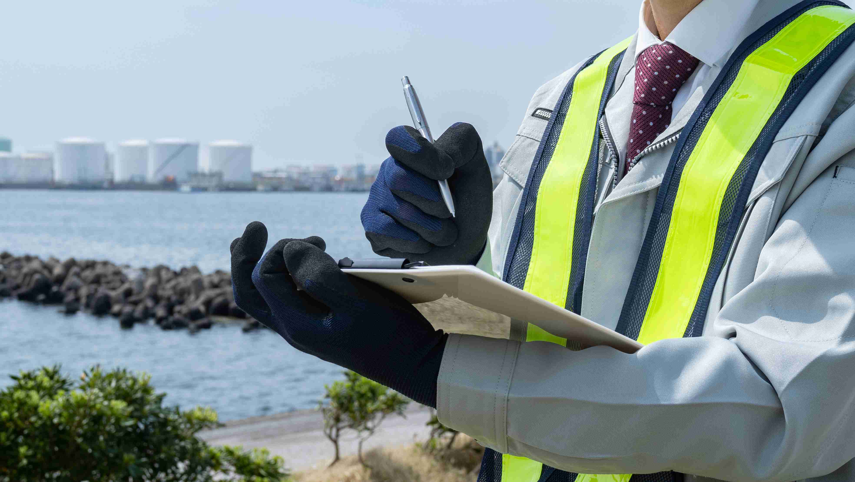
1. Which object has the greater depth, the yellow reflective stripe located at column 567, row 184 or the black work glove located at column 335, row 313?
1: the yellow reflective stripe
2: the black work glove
1
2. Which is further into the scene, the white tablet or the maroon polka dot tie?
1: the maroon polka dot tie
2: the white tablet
1
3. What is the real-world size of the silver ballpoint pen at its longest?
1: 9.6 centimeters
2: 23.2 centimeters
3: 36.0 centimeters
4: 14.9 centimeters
4
